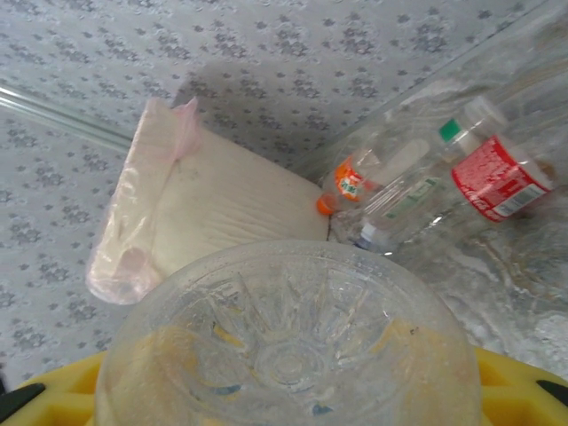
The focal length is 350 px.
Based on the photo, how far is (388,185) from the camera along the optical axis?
15.96 inches

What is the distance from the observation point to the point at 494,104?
1.165 feet

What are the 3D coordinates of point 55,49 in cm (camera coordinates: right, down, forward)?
(-35.7, -25.5, 53.3)

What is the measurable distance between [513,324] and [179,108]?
1.495 feet

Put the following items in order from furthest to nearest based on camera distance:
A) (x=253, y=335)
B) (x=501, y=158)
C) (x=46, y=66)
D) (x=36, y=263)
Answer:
(x=36, y=263) → (x=46, y=66) → (x=501, y=158) → (x=253, y=335)

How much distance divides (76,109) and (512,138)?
29.11 inches

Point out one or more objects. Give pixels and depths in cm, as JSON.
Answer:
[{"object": "orange-labelled bottle", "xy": [351, 180], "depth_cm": 45.0}, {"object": "red-labelled bottle", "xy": [496, 180], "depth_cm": 26.9}]

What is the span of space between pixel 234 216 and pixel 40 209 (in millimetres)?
437

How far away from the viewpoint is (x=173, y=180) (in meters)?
0.412

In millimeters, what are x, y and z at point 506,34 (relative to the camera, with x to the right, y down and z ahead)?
(237, -192, 368)

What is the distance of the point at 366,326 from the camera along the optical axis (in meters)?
0.090

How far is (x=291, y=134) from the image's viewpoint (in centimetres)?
65.9

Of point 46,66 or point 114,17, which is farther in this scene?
point 46,66

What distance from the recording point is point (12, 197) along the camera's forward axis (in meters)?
0.627

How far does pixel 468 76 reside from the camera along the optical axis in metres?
0.396

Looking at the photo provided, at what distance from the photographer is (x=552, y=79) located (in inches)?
12.27

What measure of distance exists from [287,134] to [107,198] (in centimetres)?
39.2

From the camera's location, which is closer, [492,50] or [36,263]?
[492,50]
